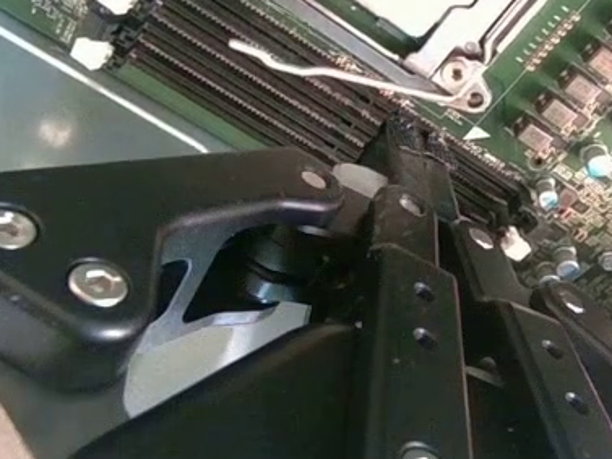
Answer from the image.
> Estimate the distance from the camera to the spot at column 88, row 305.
7 cm
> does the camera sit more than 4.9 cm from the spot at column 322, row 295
yes
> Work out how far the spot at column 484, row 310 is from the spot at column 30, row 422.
7 cm
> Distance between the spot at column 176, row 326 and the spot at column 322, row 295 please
3 cm
